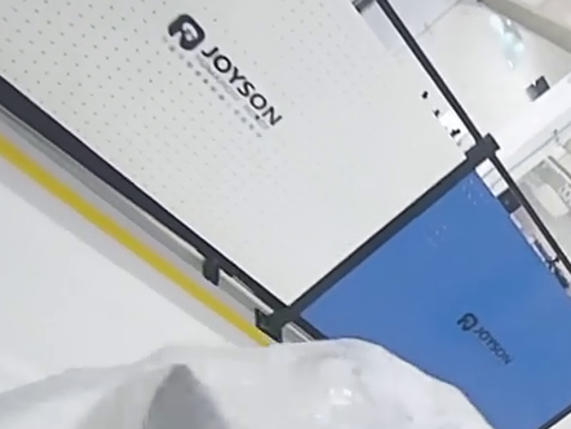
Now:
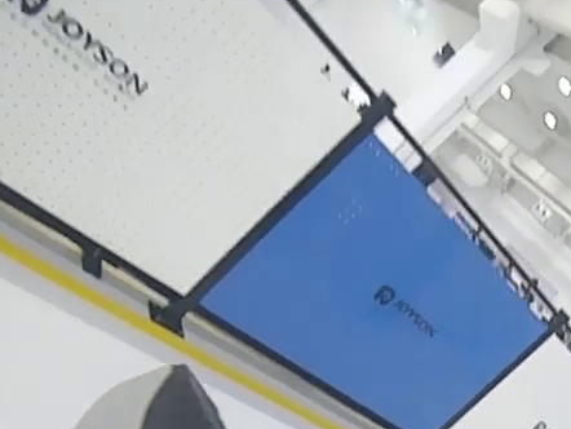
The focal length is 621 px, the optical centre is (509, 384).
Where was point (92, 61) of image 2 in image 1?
[236, 92]
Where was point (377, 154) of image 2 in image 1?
[471, 183]
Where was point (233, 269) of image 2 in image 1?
[334, 285]
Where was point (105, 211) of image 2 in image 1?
[227, 224]
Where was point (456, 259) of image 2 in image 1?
[535, 288]
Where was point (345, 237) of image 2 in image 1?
[437, 263]
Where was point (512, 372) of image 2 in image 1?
out of view
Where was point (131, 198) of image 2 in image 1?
[251, 214]
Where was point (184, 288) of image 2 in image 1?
[288, 299]
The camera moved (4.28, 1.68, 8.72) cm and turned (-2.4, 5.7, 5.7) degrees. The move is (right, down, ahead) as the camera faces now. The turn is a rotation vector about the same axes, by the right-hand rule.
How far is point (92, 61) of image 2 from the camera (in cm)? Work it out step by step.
In image 1: (236, 92)
Lens distortion: too large to triangulate
Estimated depth ≈ 172.5 cm
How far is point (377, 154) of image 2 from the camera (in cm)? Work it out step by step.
In image 1: (471, 183)
Lens distortion: small
Corrected for the turn = (471, 183) rotated by (2.4, -5.7, -5.7) degrees = (386, 159)
Disparity in x = 386 - 377 = 9 px, too small to triangulate
Estimated depth ≈ 230.3 cm
